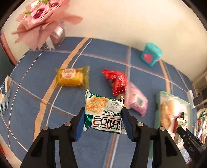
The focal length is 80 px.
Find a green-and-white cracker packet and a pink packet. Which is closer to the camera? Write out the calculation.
Green-and-white cracker packet: at (103, 112), depth ≈ 10.5 cm
Pink packet: at (137, 100), depth ≈ 16.3 cm
Comparison: 10.5 < 16.3
Closer: green-and-white cracker packet
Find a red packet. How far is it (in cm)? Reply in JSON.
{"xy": [116, 81], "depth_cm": 20.3}
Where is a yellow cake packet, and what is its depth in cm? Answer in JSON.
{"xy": [72, 77], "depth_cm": 19.5}
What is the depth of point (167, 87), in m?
0.26
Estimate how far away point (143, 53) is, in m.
0.29
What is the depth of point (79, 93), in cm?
22.1
